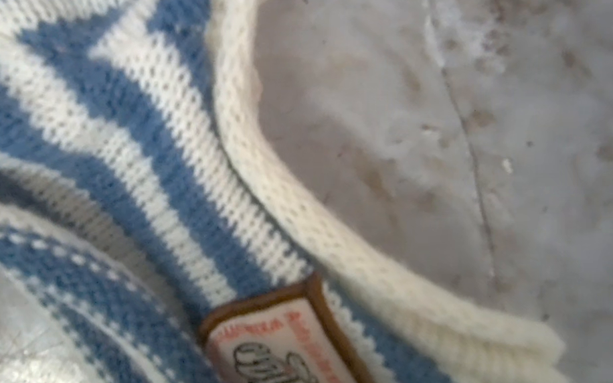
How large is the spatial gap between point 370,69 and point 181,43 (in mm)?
45

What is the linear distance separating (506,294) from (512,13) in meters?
0.060

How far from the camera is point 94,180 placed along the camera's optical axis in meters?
0.082

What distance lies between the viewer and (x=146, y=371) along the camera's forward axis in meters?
0.083

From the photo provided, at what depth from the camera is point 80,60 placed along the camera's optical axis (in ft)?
0.252

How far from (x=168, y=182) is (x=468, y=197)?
0.069 metres

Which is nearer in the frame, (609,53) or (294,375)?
(294,375)

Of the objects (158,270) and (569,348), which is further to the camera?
(569,348)

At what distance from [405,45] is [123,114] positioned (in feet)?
0.211

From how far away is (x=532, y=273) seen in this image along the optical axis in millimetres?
119

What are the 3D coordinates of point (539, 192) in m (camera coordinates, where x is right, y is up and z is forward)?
(0.051, 0.000, 0.117)

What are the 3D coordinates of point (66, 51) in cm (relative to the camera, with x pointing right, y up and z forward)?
(-4.5, 2.5, 7.7)

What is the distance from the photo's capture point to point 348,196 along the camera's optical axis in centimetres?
10.8

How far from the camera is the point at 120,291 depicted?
0.255 feet

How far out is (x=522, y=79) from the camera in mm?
114

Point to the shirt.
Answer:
(94, 92)

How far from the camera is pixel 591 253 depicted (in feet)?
0.398
